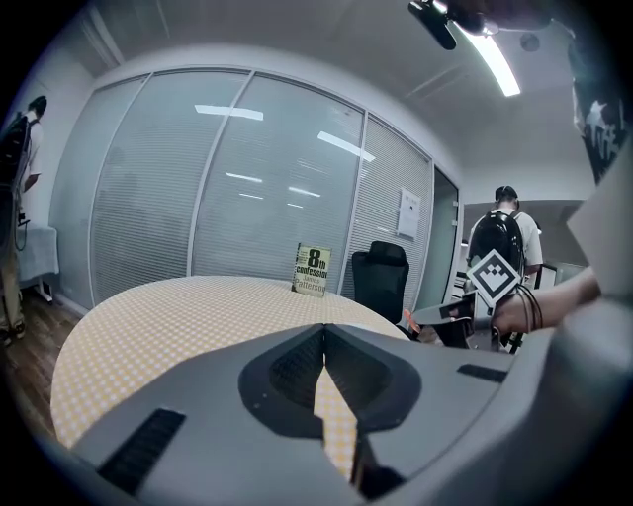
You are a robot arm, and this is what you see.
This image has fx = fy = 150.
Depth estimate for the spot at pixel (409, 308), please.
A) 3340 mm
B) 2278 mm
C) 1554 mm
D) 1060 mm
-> C
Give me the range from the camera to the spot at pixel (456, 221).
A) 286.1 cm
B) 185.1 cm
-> B
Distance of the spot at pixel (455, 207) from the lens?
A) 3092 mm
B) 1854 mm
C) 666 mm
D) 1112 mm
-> B
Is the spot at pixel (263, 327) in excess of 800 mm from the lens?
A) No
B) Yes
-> A
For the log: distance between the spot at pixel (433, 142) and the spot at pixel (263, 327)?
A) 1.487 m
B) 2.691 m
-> B
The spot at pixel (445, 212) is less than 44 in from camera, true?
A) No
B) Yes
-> A
